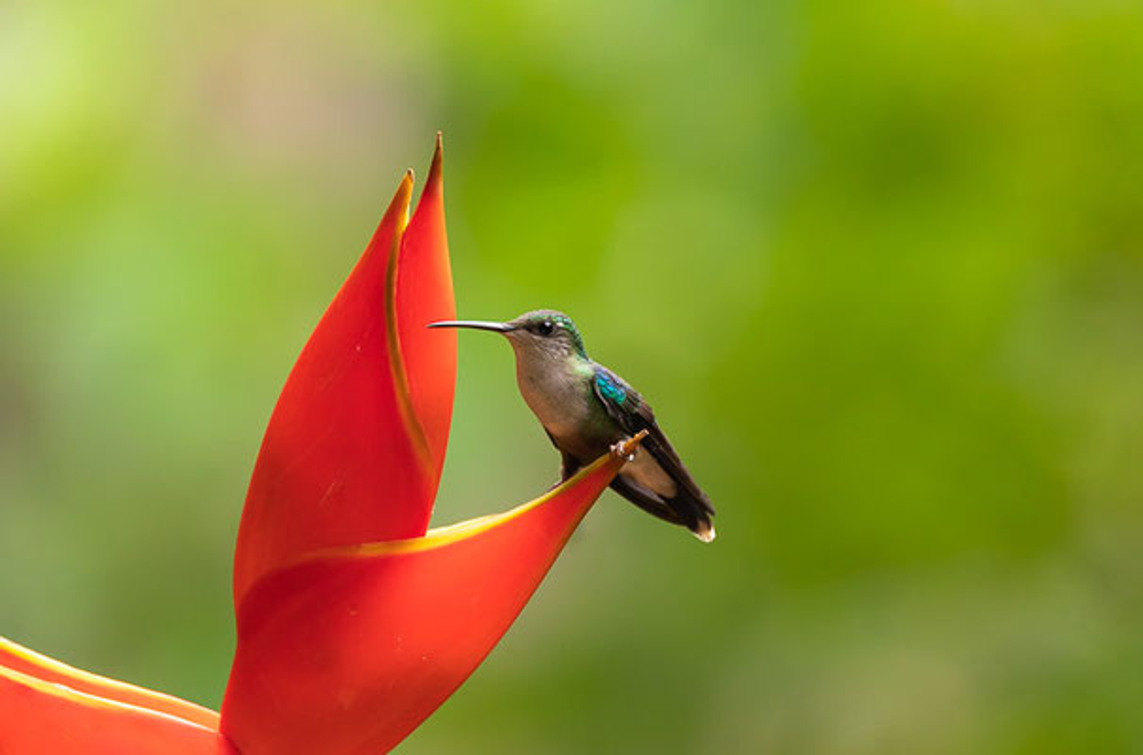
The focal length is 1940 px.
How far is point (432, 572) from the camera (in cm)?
37.0
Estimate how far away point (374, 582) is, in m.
0.37
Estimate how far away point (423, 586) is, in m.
0.37
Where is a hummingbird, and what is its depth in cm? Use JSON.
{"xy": [598, 416], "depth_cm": 47.3}
